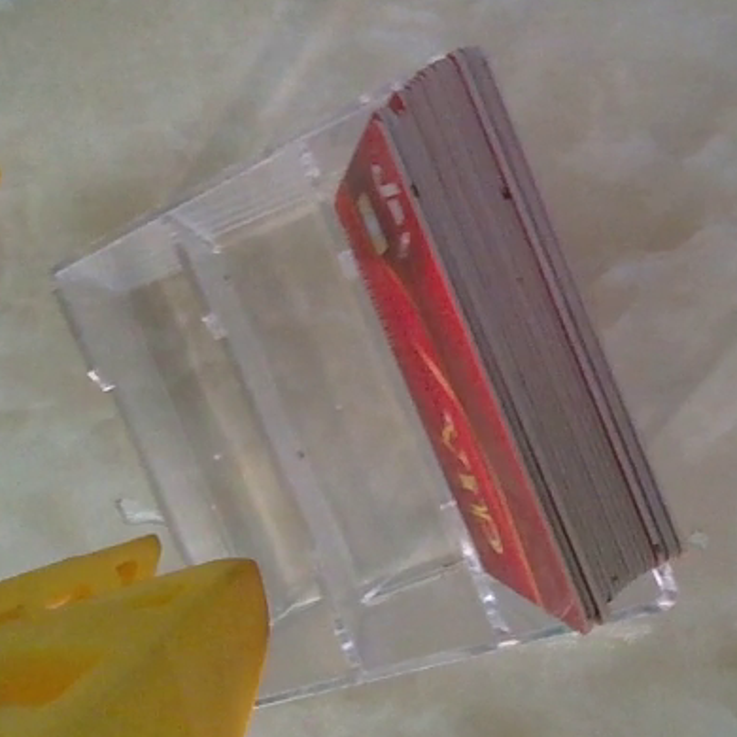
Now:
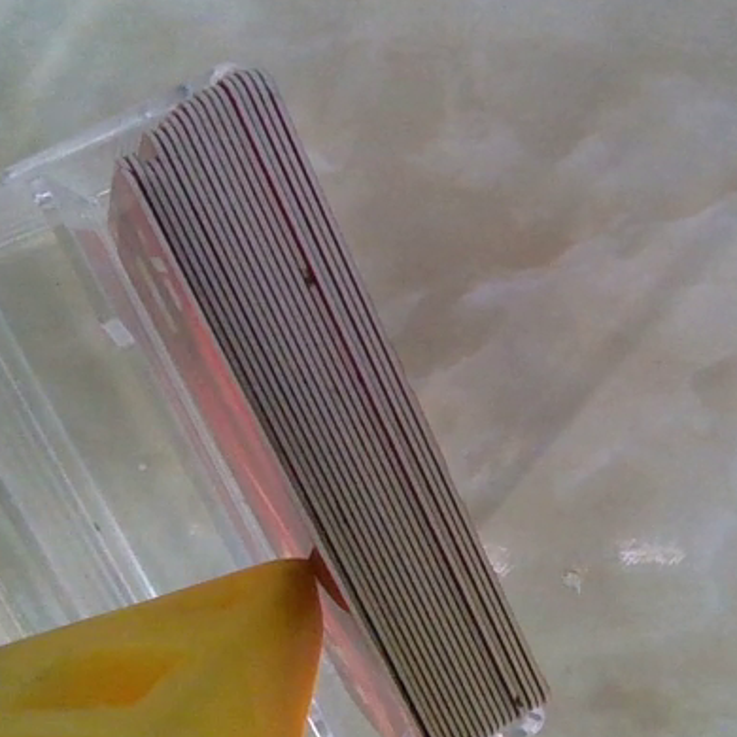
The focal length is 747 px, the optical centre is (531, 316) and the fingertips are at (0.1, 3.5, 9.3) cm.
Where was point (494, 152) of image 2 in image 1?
[632, 151]
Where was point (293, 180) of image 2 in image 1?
[497, 121]
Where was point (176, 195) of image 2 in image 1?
[413, 131]
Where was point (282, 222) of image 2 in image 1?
[488, 151]
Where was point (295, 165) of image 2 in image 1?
[499, 110]
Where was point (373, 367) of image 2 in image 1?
[551, 265]
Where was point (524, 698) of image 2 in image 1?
[662, 546]
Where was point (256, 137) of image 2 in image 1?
[472, 90]
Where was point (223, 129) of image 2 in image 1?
[449, 85]
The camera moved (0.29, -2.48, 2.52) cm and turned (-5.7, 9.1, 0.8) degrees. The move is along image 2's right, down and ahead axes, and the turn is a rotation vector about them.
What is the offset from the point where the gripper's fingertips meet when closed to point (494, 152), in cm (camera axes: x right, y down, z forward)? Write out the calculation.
Match in image 1: (632, 151)
Lens distortion: small
Without the rotation = (632, 151) rotated by (5.7, -9.1, -0.8) degrees = (511, 72)
Disparity in y = 72 - 152 = -80 px
Pixels from centre = 72 - 316 = -244 px
Depth = (focal length * move down - pixels from centre * move ahead) / disparity = (747 * (-2.48) - (-244) * 2.52) / (-80) = (-1852.56 - (-614.88)) / (-80) = -1237.68 / (-80) = 15.5 cm
Right of the camera = (x - centre x) * depth / focal length = (494 - 531) * 15.5 / 747 = -0.8 cm
Down from the camera = (y - centre y) * depth / focal length = (152 - 316) * 15.5 / 747 = -3.4 cm
Offset = (right, down, depth) - fingertips = (-0.8, -3.4, 15.5) - (0.1, 3.5, 9.3) = (-0.9, -6.9, 6.2) cm
Between the fingers? no
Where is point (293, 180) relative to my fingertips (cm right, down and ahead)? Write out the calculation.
Match in image 1: (497, 121)
Lens distortion: small
Without the rotation = (497, 121) rotated by (5.7, -9.1, -0.8) degrees = (370, 35)
Disparity in y = 35 - 180 = -145 px
Pixels from centre = 35 - 316 = -281 px
Depth = (focal length * move down - pixels from centre * move ahead) / disparity = (747 * (-2.48) - (-281) * 2.52) / (-145) = (-1852.56 - (-708.12)) / (-145) = -1144.44 / (-145) = 7.9 cm
Right of the camera = (x - centre x) * depth / focal length = (293 - 531) * 7.9 / 747 = -2.5 cm
Down from the camera = (y - centre y) * depth / focal length = (180 - 316) * 7.9 / 747 = -1.4 cm
Offset = (right, down, depth) - fingertips = (-2.5, -1.4, 7.9) - (0.1, 3.5, 9.3) = (-2.6, -4.9, -1.4) cm
Between the fingers? no
